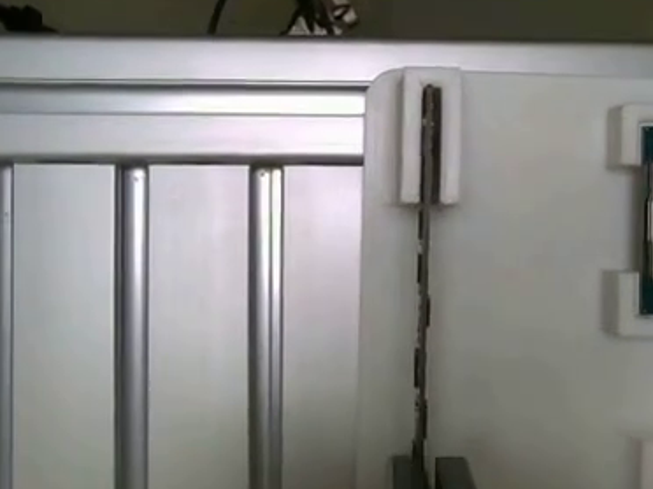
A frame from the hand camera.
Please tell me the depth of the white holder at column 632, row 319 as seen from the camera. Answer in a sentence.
The white holder at column 632, row 319 has a depth from the camera of 186 millimeters.

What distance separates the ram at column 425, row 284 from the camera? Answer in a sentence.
The ram at column 425, row 284 is at a depth of 189 millimeters.

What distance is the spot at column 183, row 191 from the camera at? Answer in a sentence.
From the viewpoint of this photo, the spot at column 183, row 191 is 209 millimeters away.

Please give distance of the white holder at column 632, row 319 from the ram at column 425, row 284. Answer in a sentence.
The segment joining the white holder at column 632, row 319 and the ram at column 425, row 284 has a length of 58 millimeters.

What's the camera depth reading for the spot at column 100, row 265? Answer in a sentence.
From the viewpoint of this photo, the spot at column 100, row 265 is 210 millimeters away.

